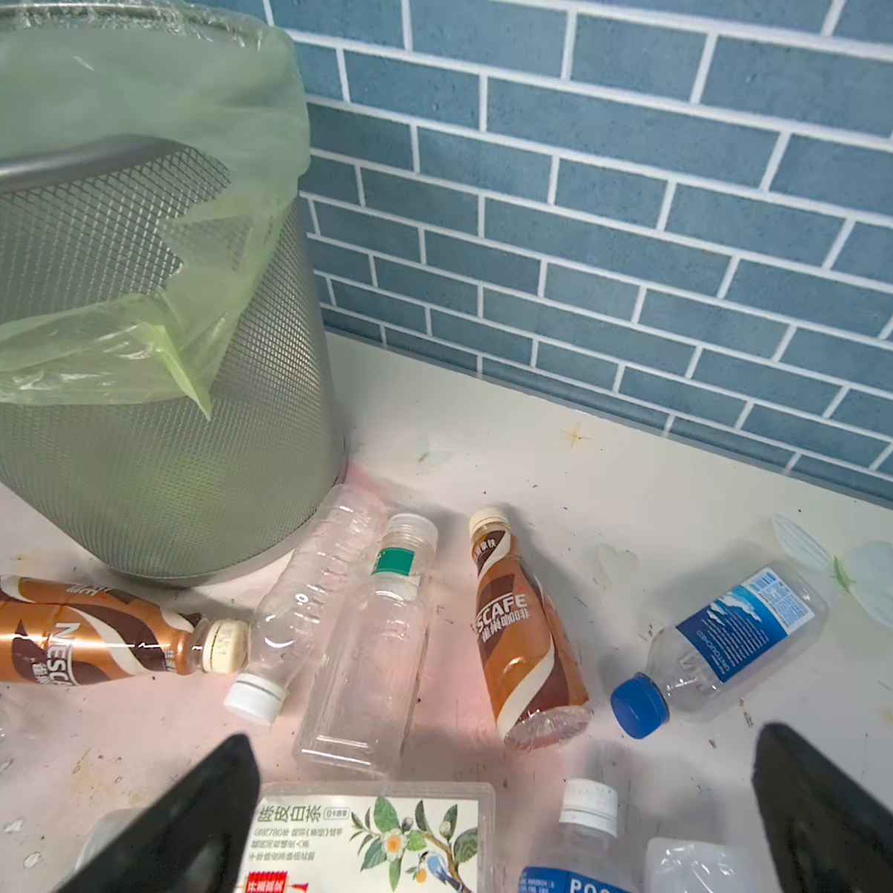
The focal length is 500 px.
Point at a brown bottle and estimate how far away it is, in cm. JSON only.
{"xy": [529, 664], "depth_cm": 30.2}
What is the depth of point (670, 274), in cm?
42.9
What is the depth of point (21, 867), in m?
0.283
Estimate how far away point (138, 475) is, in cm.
28.9
